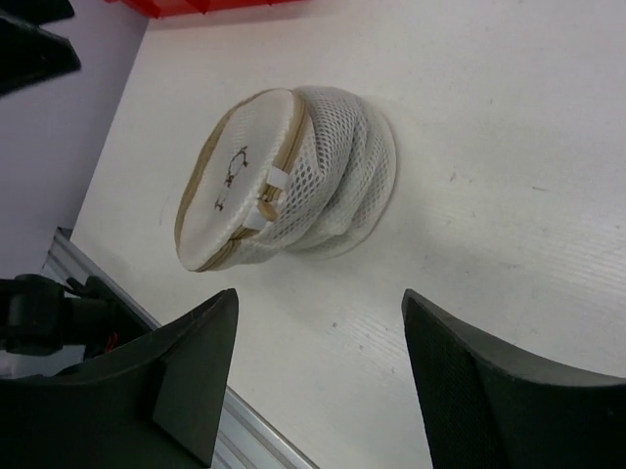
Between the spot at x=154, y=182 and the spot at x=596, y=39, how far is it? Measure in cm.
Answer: approx 53.7 cm
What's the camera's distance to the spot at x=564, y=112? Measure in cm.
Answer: 26.7 cm.
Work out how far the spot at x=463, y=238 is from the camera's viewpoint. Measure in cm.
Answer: It's roughly 29.2 cm from the lens.
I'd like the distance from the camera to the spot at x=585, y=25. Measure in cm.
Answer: Roughly 27.1 cm.
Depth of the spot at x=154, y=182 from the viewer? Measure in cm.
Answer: Close to 56.9 cm.
